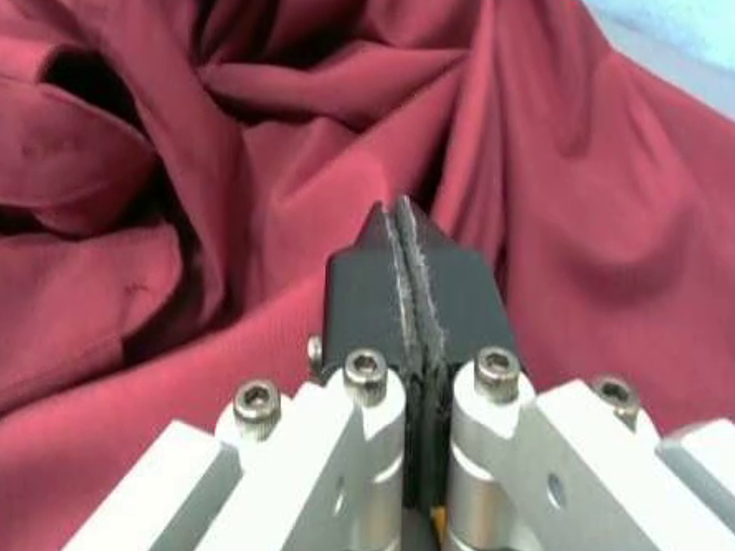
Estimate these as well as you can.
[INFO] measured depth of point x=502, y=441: 9 cm
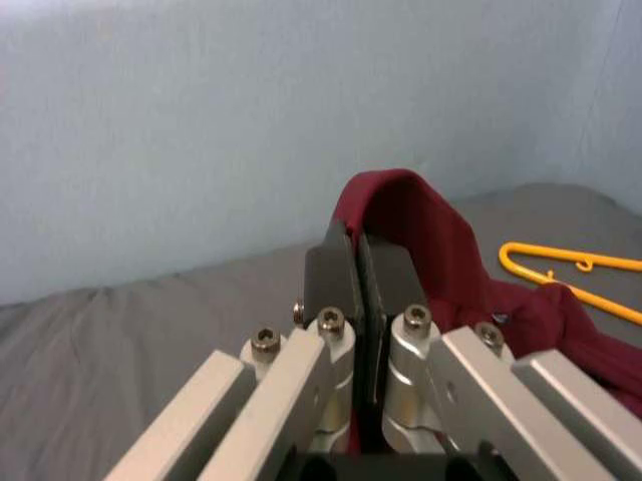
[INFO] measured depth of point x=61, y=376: 42 cm
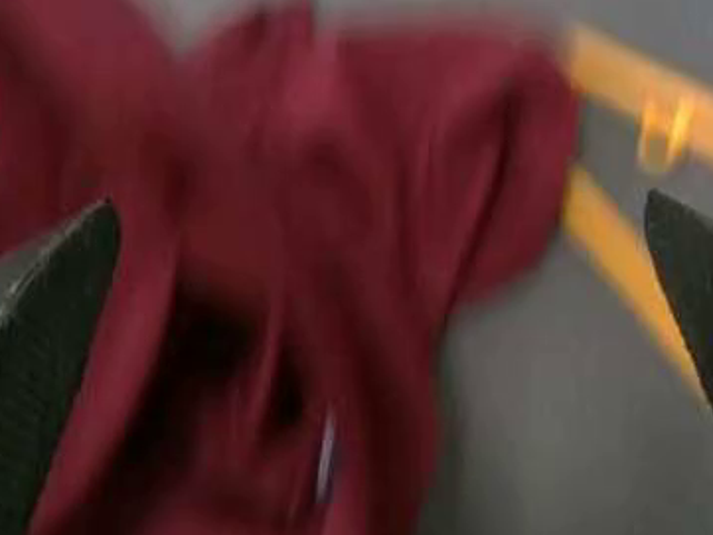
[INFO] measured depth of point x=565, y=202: 35 cm
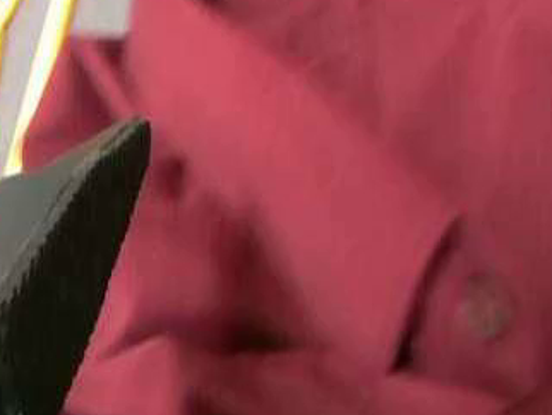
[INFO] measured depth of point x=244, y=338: 19 cm
